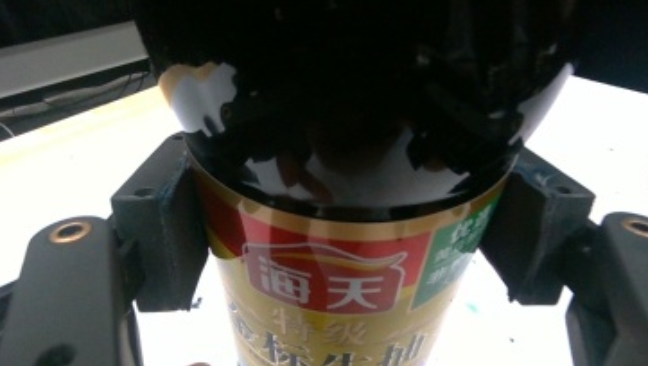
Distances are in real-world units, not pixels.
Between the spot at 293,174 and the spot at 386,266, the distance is 2.7 centimeters.
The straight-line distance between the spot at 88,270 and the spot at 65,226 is 1.7 centimeters.
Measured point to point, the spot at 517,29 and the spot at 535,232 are 4.8 centimeters apart.
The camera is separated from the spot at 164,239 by 7.8 centimeters.
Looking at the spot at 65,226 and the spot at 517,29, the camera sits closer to the spot at 517,29.
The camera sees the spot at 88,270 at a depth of 6.3 centimeters.
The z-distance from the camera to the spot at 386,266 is 7.5 centimeters.
